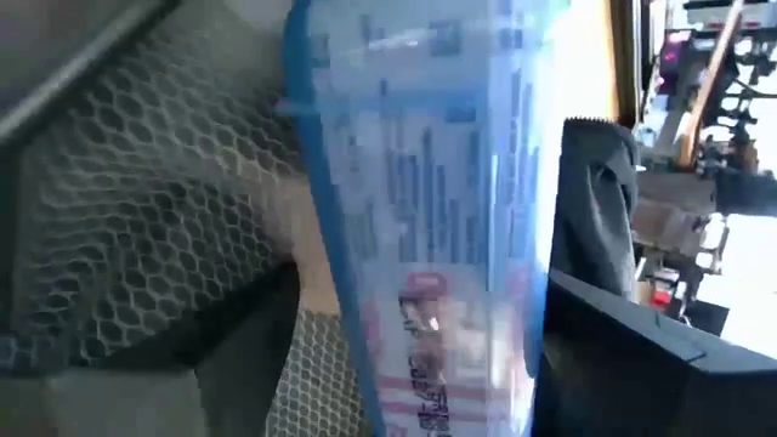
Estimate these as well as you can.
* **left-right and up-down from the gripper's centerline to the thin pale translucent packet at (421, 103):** left by 1cm / up by 5cm
